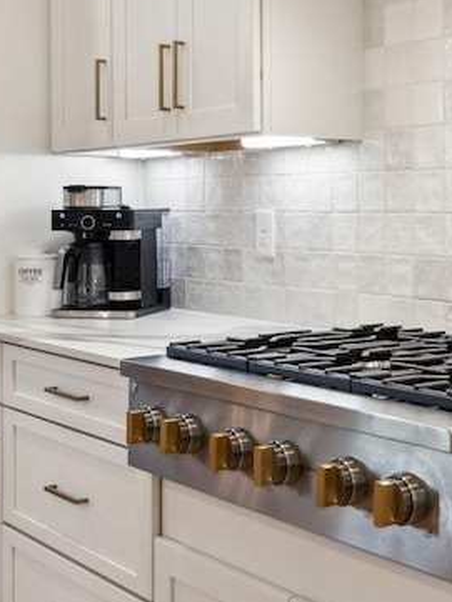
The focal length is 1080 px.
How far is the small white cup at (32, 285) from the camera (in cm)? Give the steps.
Edge pixels: (35, 255), (35, 318)
Real span ≈ 17.9 cm
Span in pixels = 318 - 255 = 63 px
Distance from the camera = focal length × real span / span in pixels = 1080 × 17.9 / 63 = 306.9 cm
